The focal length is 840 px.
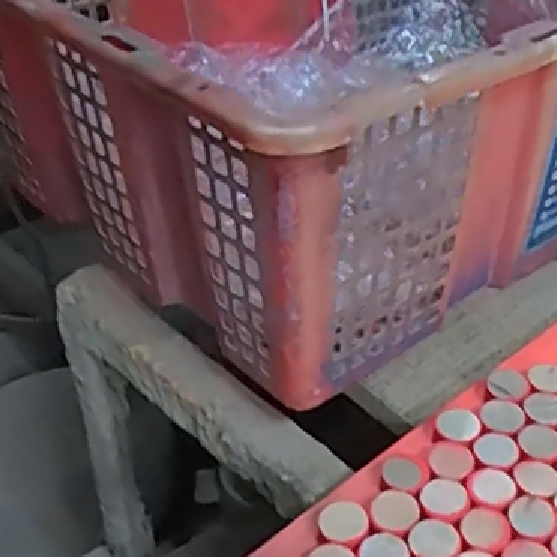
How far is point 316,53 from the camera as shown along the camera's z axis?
733mm

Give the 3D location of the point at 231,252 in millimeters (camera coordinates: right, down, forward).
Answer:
(-21, -11, 396)

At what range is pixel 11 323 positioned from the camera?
1.308m

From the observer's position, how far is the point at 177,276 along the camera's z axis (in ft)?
1.553

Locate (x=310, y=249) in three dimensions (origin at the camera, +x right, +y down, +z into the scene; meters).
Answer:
(0.014, -0.011, 0.358)

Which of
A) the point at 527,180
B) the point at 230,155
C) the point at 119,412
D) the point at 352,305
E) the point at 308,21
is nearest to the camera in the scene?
the point at 230,155

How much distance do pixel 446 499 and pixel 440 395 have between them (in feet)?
0.263

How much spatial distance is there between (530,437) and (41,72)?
0.318 m

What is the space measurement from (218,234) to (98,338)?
17.1 cm

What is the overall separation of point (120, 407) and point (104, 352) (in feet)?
0.276

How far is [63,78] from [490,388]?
27.1cm

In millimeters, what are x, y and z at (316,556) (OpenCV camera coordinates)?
(16, 117, 344)

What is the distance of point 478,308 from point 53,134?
0.270 meters

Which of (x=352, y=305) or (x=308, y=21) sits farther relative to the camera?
(x=308, y=21)

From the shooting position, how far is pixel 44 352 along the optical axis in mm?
1219

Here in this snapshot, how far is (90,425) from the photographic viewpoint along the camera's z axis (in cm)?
60.7

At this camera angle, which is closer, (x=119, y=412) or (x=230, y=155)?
(x=230, y=155)

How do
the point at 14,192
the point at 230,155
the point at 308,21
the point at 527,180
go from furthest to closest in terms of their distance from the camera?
the point at 14,192, the point at 308,21, the point at 527,180, the point at 230,155

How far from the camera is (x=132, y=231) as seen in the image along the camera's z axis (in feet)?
1.592

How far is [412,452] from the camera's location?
38.9 cm

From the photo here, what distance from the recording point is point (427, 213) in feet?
1.318

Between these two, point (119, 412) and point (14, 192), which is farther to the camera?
point (14, 192)

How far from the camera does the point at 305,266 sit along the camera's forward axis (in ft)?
1.188
